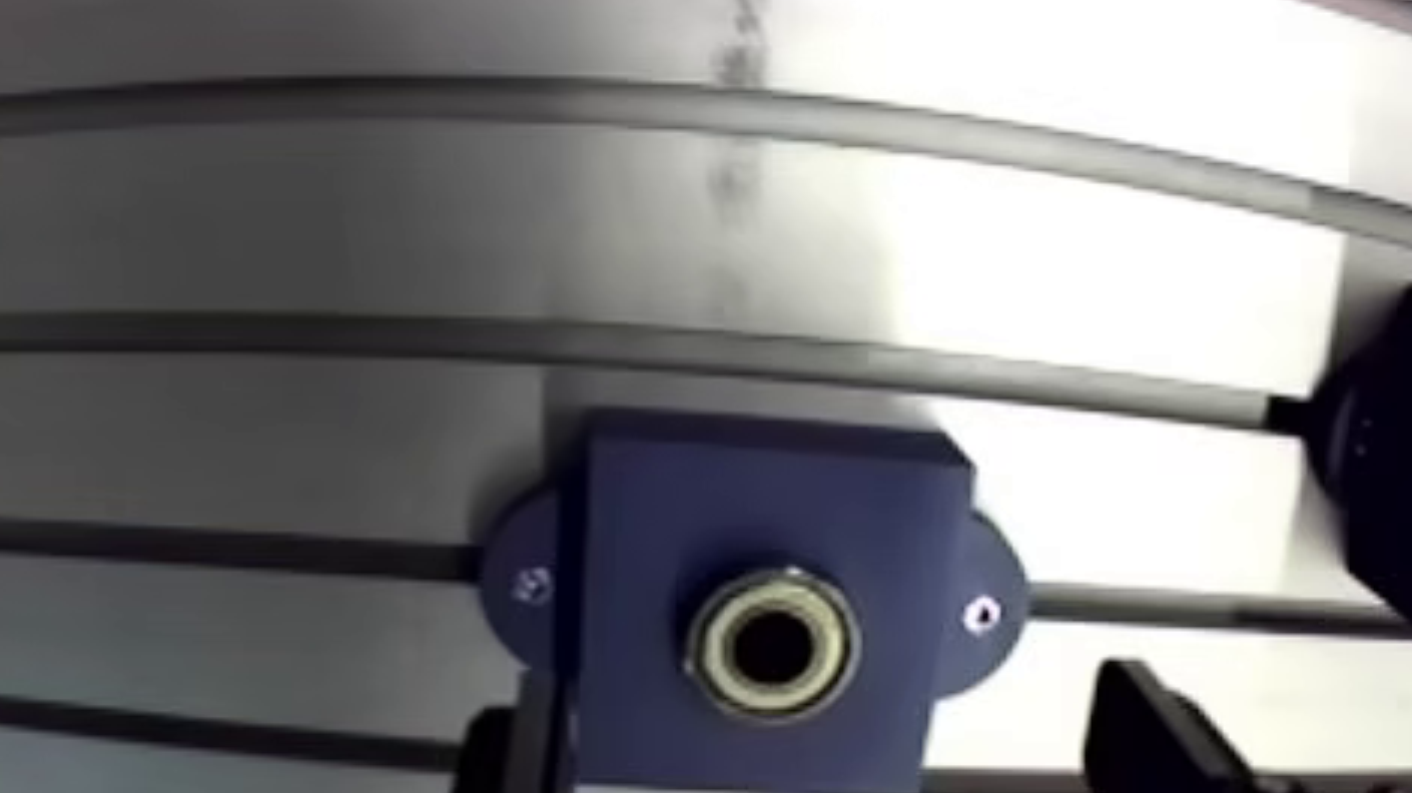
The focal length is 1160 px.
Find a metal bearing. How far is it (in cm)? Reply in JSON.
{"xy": [770, 659], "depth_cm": 23.0}
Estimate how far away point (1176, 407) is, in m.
0.242
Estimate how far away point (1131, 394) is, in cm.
24.1
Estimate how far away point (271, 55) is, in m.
0.208
